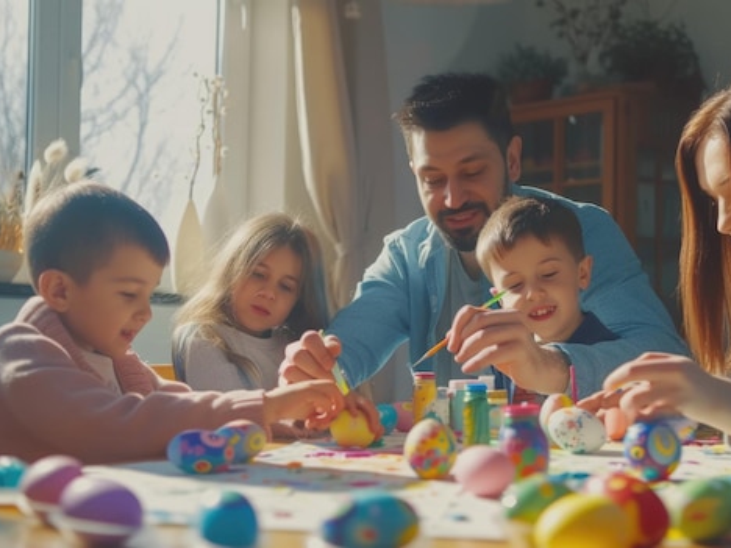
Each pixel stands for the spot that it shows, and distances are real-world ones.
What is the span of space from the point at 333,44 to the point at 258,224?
1.22 metres

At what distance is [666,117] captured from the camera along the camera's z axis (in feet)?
13.3

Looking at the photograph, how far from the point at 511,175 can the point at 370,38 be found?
1369 millimetres

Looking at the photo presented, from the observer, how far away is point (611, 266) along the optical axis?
6.72 feet

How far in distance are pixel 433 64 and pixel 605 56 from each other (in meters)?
0.68

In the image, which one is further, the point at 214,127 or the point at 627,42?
the point at 627,42

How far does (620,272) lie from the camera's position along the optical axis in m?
2.04

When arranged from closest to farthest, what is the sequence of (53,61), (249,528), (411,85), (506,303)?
(249,528) → (506,303) → (53,61) → (411,85)

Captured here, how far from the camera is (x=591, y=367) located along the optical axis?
1624mm

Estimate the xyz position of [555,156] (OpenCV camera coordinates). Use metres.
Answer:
(0.73, -0.45, 4.12)

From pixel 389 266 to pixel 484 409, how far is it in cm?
100

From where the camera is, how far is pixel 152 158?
3310mm

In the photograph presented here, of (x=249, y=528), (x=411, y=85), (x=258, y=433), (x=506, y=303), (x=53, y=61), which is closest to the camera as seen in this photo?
(x=249, y=528)

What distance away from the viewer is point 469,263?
86.3 inches

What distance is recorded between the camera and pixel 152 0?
3340 millimetres

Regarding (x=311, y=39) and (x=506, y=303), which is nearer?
(x=506, y=303)

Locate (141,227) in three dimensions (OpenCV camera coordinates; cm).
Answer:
(-30, -6, 148)

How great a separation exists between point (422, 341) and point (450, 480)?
1.16m

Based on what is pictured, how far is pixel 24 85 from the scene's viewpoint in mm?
2982

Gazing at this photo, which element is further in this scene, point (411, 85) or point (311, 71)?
point (411, 85)

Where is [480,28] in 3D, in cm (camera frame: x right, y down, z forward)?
(47, -101, 447)

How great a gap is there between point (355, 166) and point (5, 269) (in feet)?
3.82

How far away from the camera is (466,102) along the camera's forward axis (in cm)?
217
